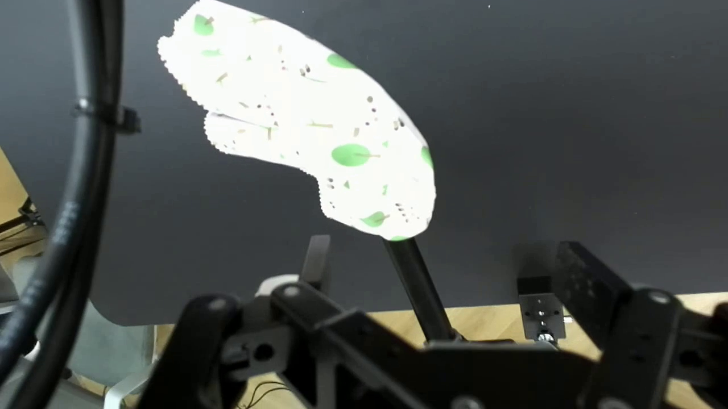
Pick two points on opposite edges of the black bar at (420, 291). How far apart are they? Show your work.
Real size: about 1.9 cm
Edge pixels: (408, 297), (434, 285)
Size in pixels = sqrt((434 - 408)^2 + (297 - 285)^2) = 29 px
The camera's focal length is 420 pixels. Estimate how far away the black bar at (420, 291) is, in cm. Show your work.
Depth = focal length * real size / size in pixels = 420 * 1.9 / 29 = 27.5 cm
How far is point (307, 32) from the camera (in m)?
0.448
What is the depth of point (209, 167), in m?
0.551
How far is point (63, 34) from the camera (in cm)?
52.8
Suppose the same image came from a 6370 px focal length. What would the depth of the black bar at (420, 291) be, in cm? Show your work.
Depth = focal length * real size / size in pixels = 6370 * 1.9 / 29 = 417.3 cm
